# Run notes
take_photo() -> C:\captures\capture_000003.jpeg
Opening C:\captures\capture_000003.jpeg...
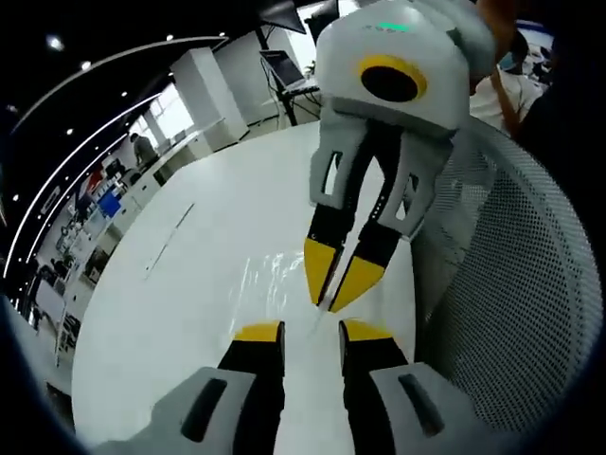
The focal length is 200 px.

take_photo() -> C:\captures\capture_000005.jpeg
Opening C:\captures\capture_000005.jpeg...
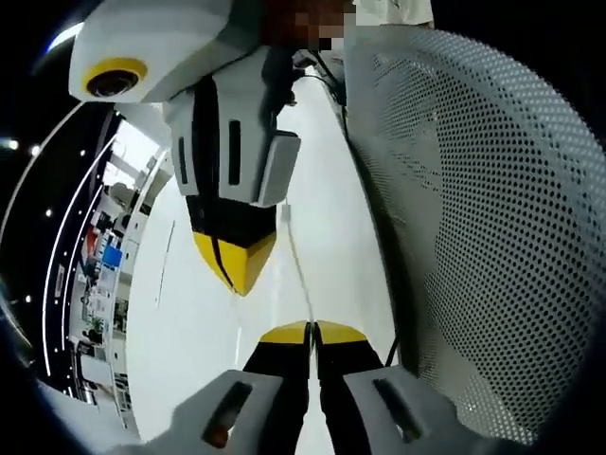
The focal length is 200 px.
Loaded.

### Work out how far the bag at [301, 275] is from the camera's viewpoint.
22.8 centimeters.

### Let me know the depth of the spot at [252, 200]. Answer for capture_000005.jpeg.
8.1 centimeters.

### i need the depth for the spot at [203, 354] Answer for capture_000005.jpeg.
26.3 centimeters.

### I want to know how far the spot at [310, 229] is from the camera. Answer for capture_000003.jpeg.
13.0 centimeters.

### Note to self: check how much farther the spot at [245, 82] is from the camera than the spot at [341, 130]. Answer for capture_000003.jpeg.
362.5 centimeters.

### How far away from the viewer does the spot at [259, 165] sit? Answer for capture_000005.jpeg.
7.4 centimeters.

